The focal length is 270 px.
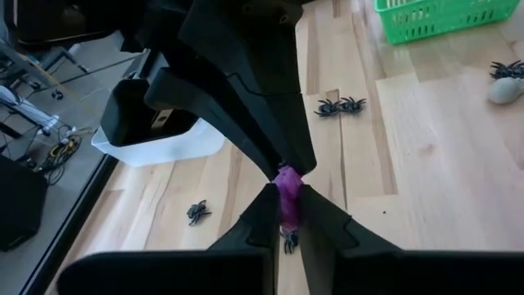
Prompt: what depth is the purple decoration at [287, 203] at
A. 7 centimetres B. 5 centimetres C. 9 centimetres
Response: C

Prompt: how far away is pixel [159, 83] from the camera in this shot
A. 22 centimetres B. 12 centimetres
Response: B

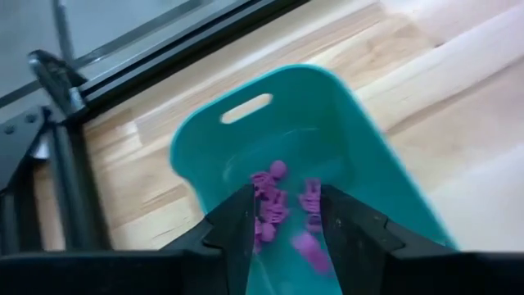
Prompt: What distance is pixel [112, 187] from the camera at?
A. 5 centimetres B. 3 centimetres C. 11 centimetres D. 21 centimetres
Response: D

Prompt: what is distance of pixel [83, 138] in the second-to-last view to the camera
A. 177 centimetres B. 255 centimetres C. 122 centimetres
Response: B

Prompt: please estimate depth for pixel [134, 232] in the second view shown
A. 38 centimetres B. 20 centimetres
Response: B

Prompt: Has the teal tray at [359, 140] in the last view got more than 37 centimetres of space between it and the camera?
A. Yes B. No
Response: B

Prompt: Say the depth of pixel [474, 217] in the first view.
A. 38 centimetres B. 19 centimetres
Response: B

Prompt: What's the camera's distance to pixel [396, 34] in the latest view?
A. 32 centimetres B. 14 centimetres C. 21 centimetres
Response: C

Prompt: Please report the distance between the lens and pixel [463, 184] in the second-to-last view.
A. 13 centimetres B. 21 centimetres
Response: B

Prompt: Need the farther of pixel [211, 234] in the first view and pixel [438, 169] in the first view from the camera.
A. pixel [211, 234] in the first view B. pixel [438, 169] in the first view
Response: A

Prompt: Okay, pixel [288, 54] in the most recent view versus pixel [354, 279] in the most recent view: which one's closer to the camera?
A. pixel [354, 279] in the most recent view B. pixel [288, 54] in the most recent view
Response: A

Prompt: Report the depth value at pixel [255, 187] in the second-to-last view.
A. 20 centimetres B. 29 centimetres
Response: B

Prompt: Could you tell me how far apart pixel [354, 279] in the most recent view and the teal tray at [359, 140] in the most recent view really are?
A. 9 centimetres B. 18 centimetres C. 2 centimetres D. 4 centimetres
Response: A

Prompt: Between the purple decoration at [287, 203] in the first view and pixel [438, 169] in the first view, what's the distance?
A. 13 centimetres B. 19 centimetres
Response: B

